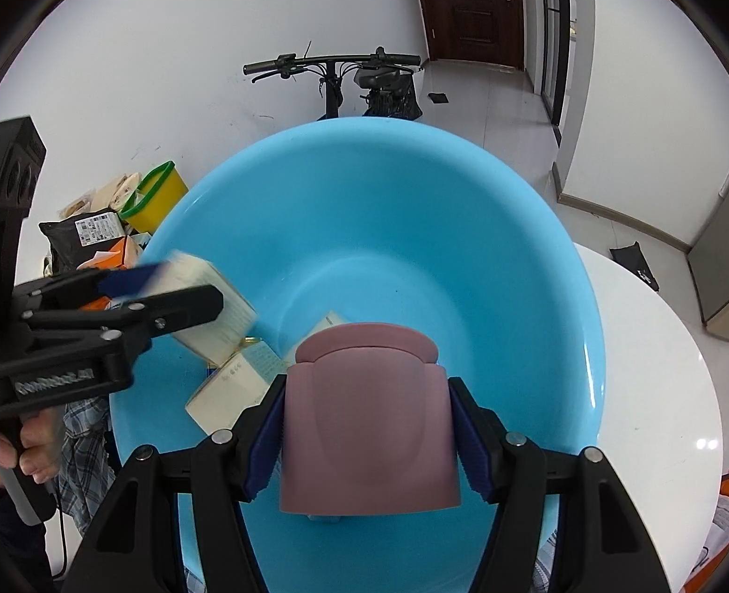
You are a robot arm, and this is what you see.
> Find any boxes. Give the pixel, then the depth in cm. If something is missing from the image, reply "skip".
(236, 386), 15.1 centimeters
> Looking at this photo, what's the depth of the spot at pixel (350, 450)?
8.1 centimeters.
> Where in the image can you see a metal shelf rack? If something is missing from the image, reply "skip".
skip
